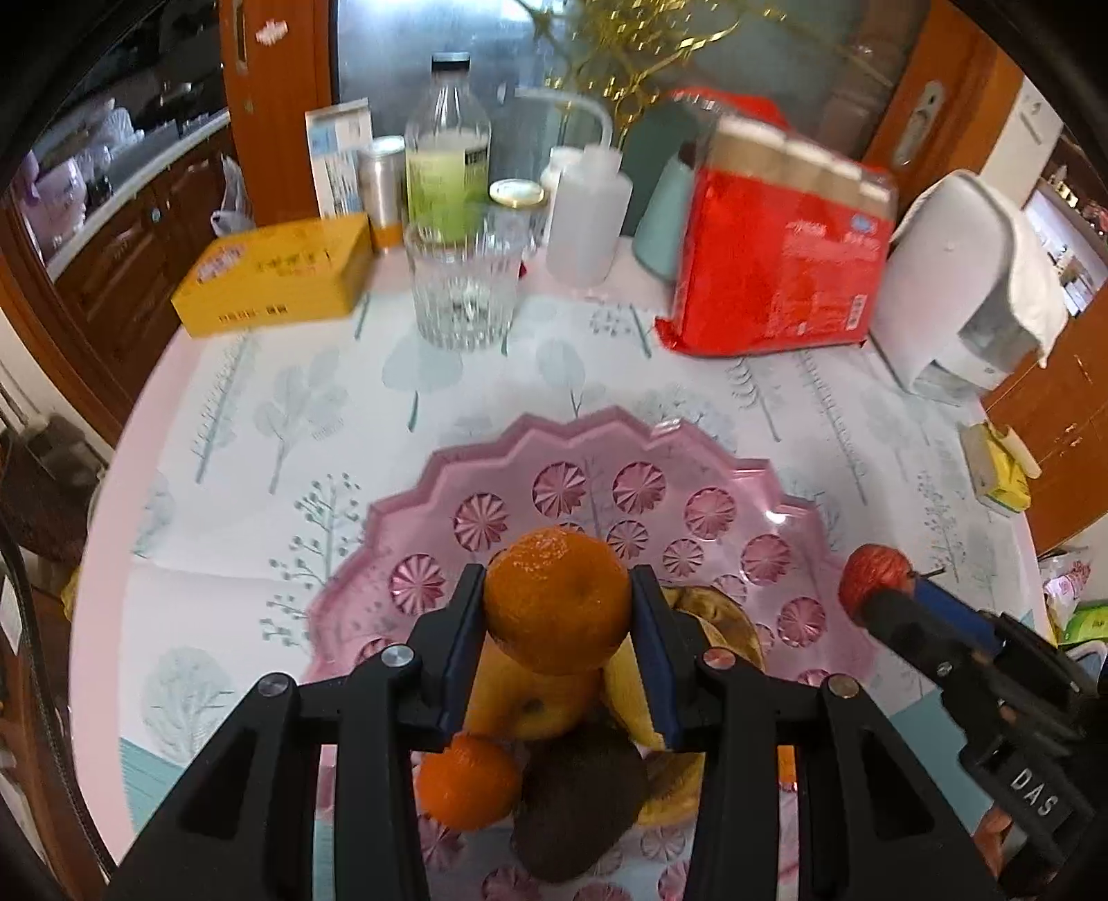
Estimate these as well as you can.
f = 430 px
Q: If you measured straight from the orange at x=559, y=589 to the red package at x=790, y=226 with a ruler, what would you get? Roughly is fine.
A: 32 centimeters.
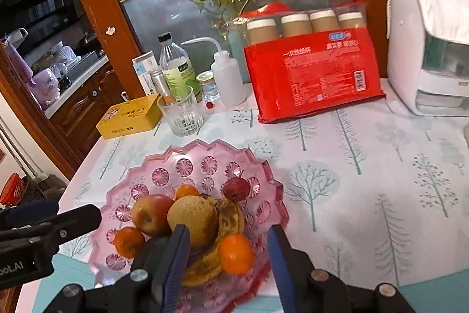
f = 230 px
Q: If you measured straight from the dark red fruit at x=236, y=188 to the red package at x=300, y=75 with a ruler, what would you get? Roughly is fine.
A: 25 centimeters.
